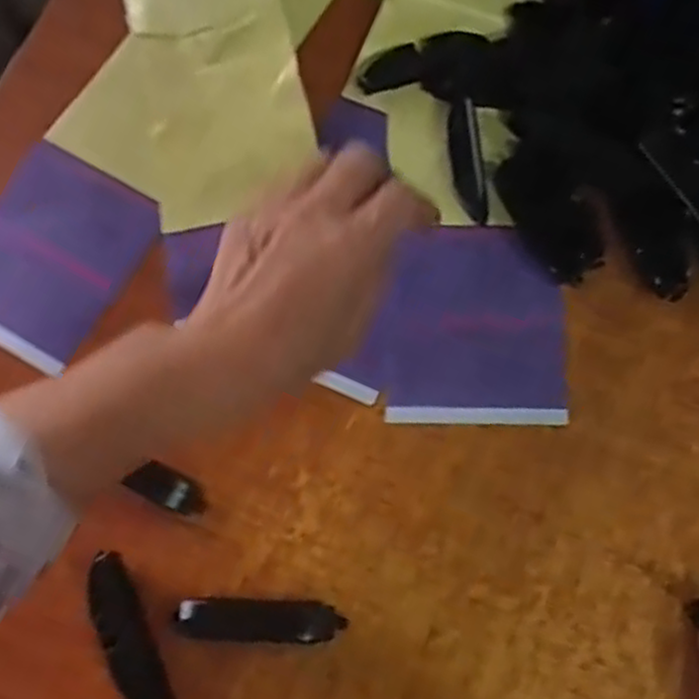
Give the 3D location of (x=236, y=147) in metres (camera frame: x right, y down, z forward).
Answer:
(-0.065, -0.117, 0.438)

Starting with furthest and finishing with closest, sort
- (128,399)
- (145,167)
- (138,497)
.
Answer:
(145,167) > (138,497) > (128,399)

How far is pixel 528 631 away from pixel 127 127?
0.35 metres

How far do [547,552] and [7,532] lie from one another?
0.25m

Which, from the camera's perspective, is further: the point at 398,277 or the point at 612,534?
the point at 398,277

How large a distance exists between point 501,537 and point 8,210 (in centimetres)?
32.6

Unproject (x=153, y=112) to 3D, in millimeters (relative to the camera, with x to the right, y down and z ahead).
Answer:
(-115, -139, 447)

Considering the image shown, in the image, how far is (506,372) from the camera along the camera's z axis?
1.318 ft

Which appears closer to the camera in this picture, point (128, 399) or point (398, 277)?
point (128, 399)

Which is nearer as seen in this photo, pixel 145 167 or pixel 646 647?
pixel 646 647

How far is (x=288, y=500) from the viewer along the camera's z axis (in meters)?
0.38

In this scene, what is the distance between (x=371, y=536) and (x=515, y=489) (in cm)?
7.8

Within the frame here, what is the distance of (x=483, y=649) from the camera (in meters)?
0.36

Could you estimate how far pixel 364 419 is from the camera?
0.40 metres

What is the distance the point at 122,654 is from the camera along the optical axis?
1.129 ft

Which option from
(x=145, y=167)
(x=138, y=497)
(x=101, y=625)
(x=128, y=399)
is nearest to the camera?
(x=128, y=399)

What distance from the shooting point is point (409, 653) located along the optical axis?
0.36 metres

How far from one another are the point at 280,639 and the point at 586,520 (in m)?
0.16

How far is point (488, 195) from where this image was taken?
0.42 metres

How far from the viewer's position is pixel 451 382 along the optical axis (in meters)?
0.40

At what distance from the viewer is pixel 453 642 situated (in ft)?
1.17

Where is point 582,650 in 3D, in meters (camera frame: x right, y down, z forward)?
(0.113, 0.146, 0.355)
